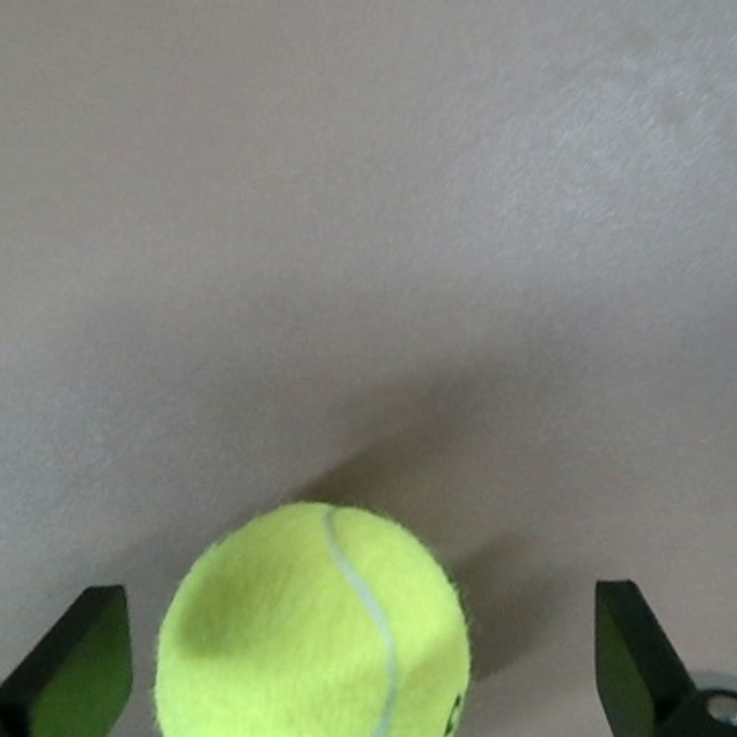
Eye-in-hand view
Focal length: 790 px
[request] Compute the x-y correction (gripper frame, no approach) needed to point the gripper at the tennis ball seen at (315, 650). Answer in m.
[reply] 0.009 left; 0.005 down
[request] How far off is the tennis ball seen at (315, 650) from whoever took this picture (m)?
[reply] 0.152
